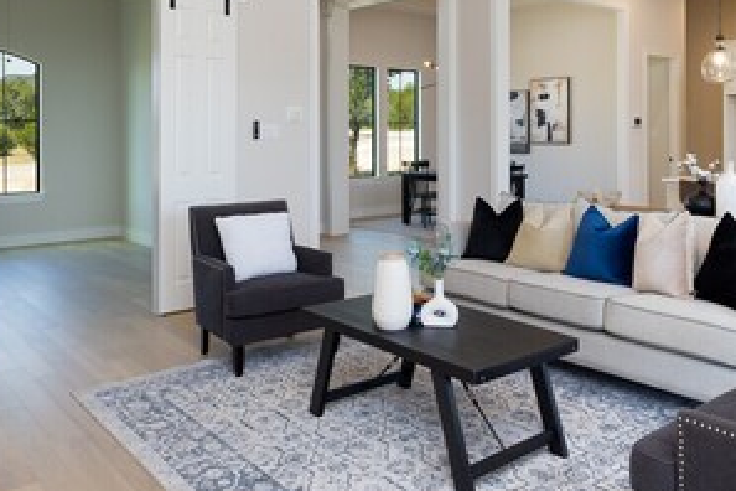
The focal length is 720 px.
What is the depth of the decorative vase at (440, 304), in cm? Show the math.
Edge pixels: (439, 278), (439, 328)
Physical size: about 22.4 cm
Size in pixels = 328 - 278 = 50 px
Depth = focal length * physical size / size in pixels = 720 * 22.4 / 50 = 322.6 cm
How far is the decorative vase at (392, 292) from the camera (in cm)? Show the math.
Edge pixels: (392, 252), (392, 332)
Physical size: about 34.7 cm
Size in pixels = 332 - 252 = 80 px
Depth = focal length * physical size / size in pixels = 720 * 34.7 / 80 = 312.3 cm
